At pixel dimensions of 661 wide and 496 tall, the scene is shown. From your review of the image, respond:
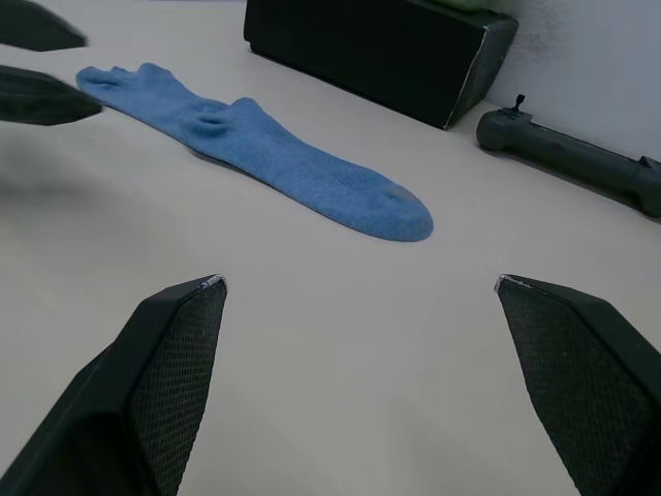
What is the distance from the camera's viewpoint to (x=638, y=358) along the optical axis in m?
0.06

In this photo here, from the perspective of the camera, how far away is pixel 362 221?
28.1 cm

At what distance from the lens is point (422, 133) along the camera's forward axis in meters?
0.46

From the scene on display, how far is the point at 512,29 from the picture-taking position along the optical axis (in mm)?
523

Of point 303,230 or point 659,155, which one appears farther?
point 659,155

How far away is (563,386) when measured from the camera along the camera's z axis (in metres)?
0.07

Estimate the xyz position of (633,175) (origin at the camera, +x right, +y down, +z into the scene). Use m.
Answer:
(0.303, -0.072, 0.398)

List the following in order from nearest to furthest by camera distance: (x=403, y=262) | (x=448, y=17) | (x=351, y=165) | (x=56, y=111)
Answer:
(x=56, y=111) → (x=403, y=262) → (x=351, y=165) → (x=448, y=17)

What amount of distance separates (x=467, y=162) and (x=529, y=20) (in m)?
0.28

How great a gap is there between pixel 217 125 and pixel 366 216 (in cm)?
13.9

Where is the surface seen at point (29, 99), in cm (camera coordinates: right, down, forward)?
(-14.8, -7.2, 19.4)

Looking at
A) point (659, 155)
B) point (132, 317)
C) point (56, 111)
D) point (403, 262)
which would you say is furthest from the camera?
point (659, 155)

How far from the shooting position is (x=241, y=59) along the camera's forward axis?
519 mm

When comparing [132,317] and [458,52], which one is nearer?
[132,317]

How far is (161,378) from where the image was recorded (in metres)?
0.07

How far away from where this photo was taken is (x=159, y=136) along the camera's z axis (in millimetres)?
322

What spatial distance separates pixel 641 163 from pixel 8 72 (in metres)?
0.53

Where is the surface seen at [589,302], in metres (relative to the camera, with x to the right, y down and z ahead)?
(0.048, 0.010, 0.074)

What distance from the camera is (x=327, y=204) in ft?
0.95

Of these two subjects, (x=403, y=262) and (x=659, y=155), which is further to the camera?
(x=659, y=155)

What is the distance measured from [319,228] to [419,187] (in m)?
0.12

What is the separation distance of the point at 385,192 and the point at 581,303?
0.24 m
